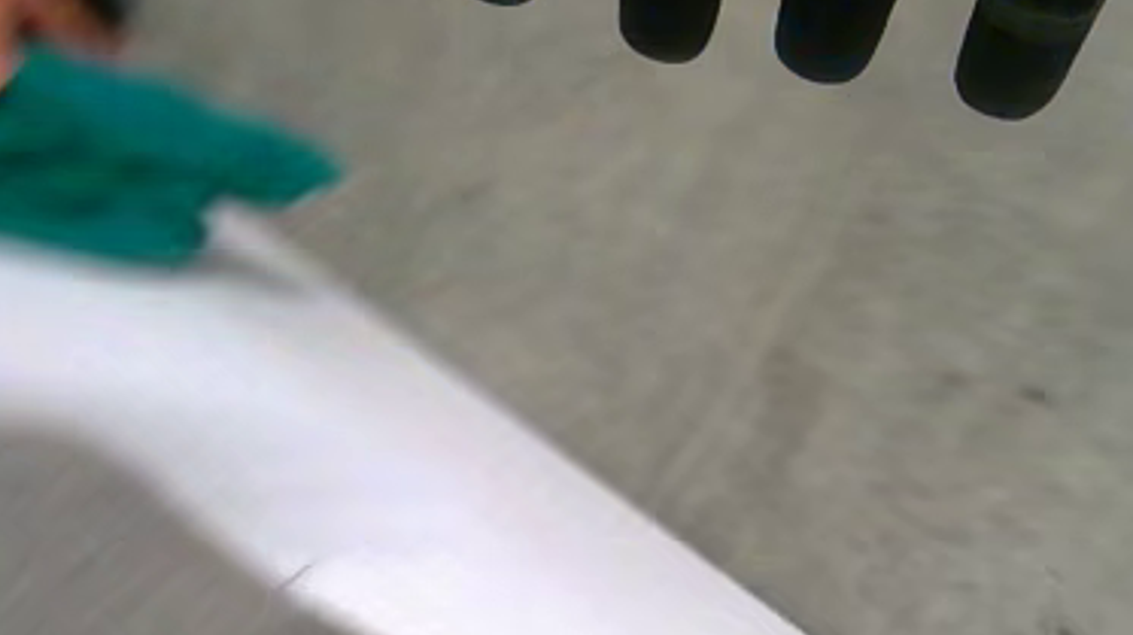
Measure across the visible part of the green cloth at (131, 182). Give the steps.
Physical size ≈ 9.2 cm
Edges: (111, 260), (159, 81)
Apparent size = sqrt((159 - 111)^2 + (260 - 81)^2) = 185 px
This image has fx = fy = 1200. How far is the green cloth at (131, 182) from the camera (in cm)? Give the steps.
Depth = focal length * physical size / apparent size = 1200 * 9.2 / 185 = 59.7 cm
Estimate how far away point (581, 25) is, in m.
0.708
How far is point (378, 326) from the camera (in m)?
0.766
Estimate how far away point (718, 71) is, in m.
0.662
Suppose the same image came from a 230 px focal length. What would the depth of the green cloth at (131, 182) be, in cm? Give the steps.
Depth = focal length * physical size / apparent size = 230 * 9.2 / 185 = 11.4 cm
